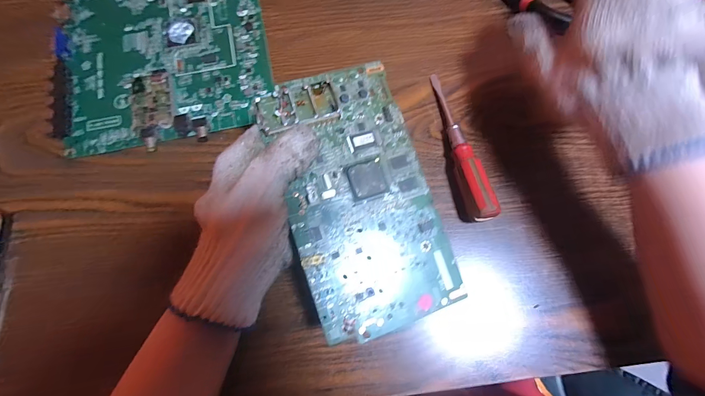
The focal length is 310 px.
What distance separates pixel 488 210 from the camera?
240 millimetres

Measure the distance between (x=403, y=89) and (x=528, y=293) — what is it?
0.204 metres

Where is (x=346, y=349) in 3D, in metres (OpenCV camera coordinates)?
(-0.005, 0.118, 0.243)

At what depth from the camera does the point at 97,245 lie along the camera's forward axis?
0.320m

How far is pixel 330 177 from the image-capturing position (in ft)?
0.728

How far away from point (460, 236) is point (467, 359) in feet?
0.308

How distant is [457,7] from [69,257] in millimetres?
446

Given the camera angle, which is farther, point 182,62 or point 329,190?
point 182,62

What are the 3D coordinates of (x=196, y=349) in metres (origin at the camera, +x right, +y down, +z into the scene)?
(-0.097, 0.094, 0.194)

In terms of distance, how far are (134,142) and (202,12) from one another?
0.459ft

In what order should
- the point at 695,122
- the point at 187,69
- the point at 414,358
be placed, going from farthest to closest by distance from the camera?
the point at 187,69, the point at 414,358, the point at 695,122

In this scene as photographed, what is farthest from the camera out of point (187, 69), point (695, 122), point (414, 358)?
point (187, 69)

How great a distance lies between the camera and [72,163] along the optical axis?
263 mm

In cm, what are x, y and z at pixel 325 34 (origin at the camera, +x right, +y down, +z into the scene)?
(-2.6, -15.9, 30.5)

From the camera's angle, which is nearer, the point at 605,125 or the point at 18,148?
the point at 605,125

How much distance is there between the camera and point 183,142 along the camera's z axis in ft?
0.894

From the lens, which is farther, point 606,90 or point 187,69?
point 187,69

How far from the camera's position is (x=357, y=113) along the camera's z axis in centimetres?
23.3

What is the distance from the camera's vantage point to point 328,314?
20.7cm

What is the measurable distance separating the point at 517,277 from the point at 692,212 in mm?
114

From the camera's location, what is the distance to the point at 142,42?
0.290m

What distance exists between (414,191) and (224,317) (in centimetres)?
15.0

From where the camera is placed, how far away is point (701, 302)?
177 mm
